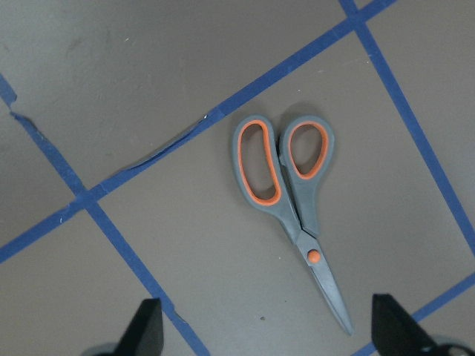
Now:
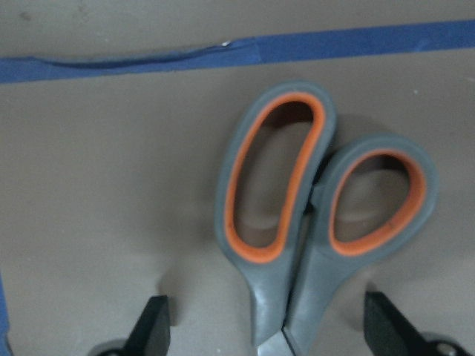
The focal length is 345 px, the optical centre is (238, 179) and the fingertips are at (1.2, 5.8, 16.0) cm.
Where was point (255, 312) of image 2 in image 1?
[285, 227]
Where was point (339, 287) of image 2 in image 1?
[316, 195]
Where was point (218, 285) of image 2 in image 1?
[260, 226]
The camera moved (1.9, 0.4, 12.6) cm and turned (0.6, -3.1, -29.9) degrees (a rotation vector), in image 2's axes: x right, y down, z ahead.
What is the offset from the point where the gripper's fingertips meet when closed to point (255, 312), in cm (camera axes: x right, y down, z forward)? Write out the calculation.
Same point in image 1: (285, 227)
Lens distortion: small
Without the rotation = (285, 227) rotated by (-0.6, 3.1, 29.9) degrees = (272, 253)
Disparity in y = 253 − 312 = -59 px
Pixels from centre = 253 − 179 = 74 px
Depth = (focal length × move down − pixels from centre × move ahead) / disparity = (345 × 0.4 − 74 × 12.6) / (-59) = (138 − 932.4) / (-59) = -794.4 / (-59) = 13.5 cm
Right of the camera = (x − centre x) × depth / focal length = (255 − 238) × 13.5 / 345 = 0.7 cm
Down from the camera = (y − centre y) × depth / focal length = (312 − 179) × 13.5 / 345 = 5.2 cm
From the fingertips = (right, down, depth) − fingertips = (0.7, 5.2, 13.5) − (1.2, 5.8, 16.0) = (-0.5, -0.6, -2.5) cm
Would closing now pinch that exact spot? yes
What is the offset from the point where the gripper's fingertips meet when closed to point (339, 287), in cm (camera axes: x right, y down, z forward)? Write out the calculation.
Same point in image 1: (316, 195)
Lens distortion: small
Without the rotation = (316, 195) rotated by (-0.6, 3.1, 29.9) degrees = (315, 241)
Disparity in y = 241 − 287 = -46 px
Pixels from centre = 241 − 179 = 62 px
Depth = (focal length × move down − pixels from centre × move ahead) / disparity = (345 × 0.4 − 62 × 12.6) / (-46) = (138 − 781.2) / (-46) = -643.2 / (-46) = 14.0 cm
Right of the camera = (x − centre x) × depth / focal length = (339 − 238) × 14.0 / 345 = 4.1 cm
Down from the camera = (y − centre y) × depth / focal length = (287 − 179) × 14.0 / 345 = 4.4 cm
From the fingertips = (right, down, depth) − fingertips = (4.1, 4.4, 14.0) − (1.2, 5.8, 16.0) = (2.9, -1.4, -2.0) cm
Would closing now pinch that exact spot? maybe
